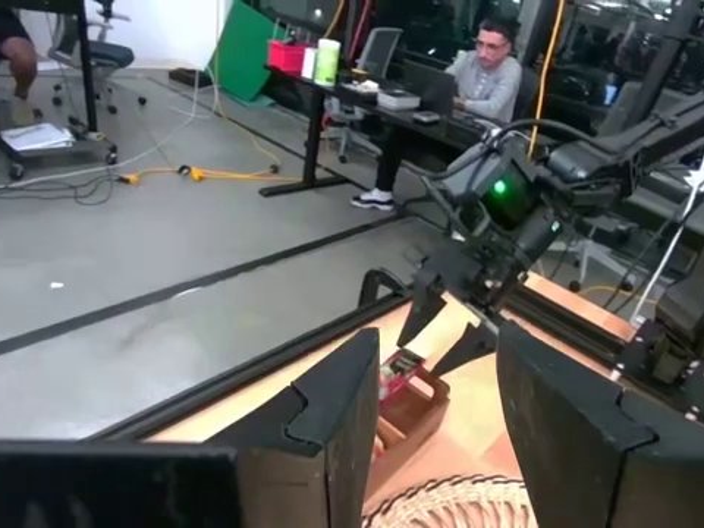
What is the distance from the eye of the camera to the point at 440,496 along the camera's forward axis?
0.465 metres

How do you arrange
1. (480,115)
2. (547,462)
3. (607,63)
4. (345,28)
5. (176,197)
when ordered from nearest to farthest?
(547,462) < (480,115) < (176,197) < (607,63) < (345,28)

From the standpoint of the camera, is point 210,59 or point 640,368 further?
point 210,59

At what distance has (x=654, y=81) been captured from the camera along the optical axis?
999 mm

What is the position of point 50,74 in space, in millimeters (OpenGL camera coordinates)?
(-2206, 1396, -3630)

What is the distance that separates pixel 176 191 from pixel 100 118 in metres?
1.302

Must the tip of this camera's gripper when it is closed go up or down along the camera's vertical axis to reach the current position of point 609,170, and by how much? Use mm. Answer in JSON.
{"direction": "up", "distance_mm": 110}

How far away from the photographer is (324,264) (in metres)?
2.362

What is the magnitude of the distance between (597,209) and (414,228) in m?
2.492

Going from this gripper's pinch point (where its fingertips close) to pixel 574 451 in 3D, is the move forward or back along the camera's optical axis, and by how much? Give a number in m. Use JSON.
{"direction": "back", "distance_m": 0.043}

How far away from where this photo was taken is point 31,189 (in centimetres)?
248.0

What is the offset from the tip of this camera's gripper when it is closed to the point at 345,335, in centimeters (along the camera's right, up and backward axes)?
(-2.5, -7.9, -55.4)

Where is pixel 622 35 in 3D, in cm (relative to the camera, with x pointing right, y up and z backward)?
(169.8, 143.2, -286.4)

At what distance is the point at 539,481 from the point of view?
78 mm

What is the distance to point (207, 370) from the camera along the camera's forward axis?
1.627 m

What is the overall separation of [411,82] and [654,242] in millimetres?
1617

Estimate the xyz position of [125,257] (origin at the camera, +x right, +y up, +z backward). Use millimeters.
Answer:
(-977, 28, -2122)

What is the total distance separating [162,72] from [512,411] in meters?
5.320

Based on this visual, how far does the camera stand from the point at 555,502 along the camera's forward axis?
0.072 meters

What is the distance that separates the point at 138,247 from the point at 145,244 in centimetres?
4.1

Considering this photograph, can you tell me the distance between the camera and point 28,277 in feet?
6.198

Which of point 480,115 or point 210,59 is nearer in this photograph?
point 480,115

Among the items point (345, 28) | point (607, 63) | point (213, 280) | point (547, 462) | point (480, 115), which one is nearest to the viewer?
point (547, 462)

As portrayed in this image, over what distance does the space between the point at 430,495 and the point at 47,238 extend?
2.201 meters

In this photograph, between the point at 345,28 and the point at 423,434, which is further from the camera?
the point at 345,28

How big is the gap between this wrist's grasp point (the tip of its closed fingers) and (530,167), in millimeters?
381

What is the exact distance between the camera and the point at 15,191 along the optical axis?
7.990ft
